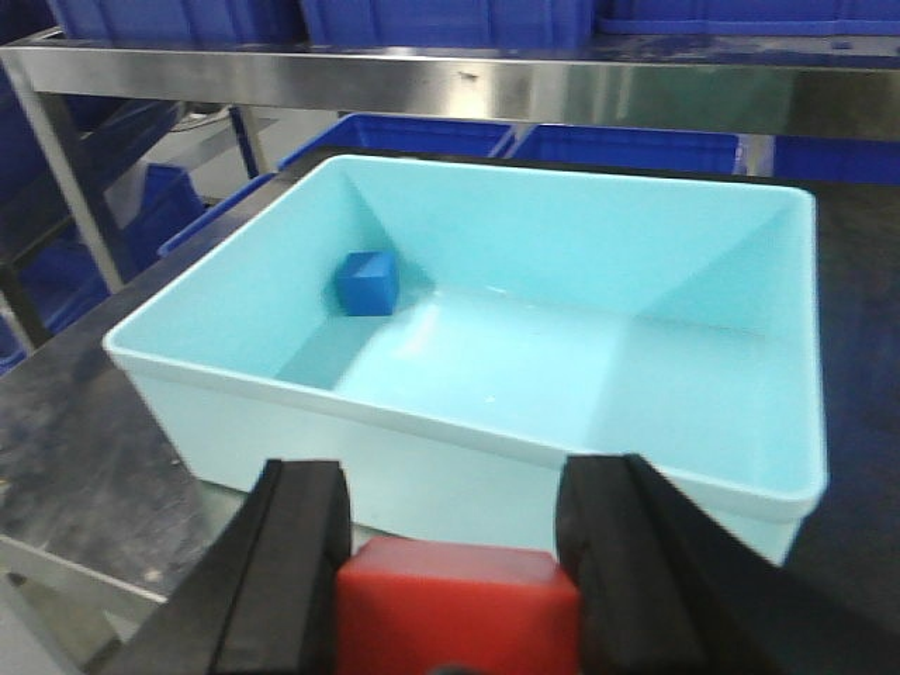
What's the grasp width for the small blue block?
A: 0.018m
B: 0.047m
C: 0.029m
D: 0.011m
B

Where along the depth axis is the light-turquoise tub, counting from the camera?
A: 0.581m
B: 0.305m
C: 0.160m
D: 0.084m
B

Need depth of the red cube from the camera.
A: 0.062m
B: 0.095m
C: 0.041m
B

